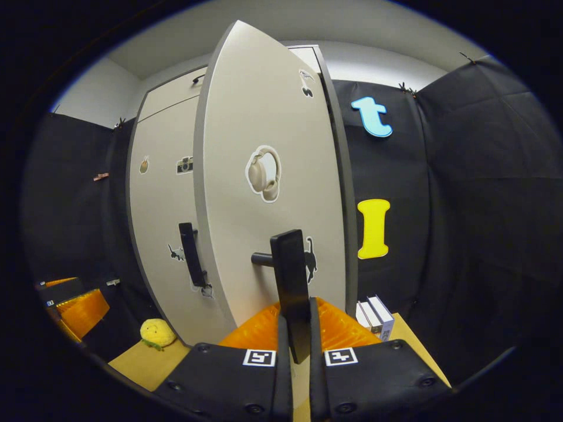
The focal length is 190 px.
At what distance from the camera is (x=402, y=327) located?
42.3 centimetres

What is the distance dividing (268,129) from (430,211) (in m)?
0.883

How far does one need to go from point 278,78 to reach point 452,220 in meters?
0.835

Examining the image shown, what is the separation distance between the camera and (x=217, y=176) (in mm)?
110

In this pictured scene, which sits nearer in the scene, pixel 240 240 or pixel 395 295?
pixel 240 240

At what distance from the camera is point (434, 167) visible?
2.069 ft

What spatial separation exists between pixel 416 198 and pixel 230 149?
0.851m

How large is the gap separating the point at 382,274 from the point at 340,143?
0.755 metres

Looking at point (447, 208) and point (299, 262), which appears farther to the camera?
point (447, 208)

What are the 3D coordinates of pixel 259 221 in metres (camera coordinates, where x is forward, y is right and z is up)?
(0.133, -0.016, -0.009)

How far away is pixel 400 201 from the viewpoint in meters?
0.692

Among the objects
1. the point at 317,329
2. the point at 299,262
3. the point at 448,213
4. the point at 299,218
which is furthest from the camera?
the point at 448,213

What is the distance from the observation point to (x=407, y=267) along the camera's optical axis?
69.2 centimetres

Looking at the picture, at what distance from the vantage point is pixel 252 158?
133 millimetres

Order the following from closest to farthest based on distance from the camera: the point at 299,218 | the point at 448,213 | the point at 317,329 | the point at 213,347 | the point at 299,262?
the point at 213,347 < the point at 317,329 < the point at 299,262 < the point at 299,218 < the point at 448,213

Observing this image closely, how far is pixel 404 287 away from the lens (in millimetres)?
691

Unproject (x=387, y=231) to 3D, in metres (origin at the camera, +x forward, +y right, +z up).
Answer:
(0.702, 0.451, -0.099)

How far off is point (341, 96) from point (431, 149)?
519 millimetres

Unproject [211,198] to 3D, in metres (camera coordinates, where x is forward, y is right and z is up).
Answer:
(0.106, -0.042, 0.008)

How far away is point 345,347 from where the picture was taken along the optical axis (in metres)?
0.065

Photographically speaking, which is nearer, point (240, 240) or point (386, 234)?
point (240, 240)

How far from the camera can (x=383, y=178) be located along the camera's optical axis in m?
0.696

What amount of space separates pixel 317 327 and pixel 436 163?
92.6 cm
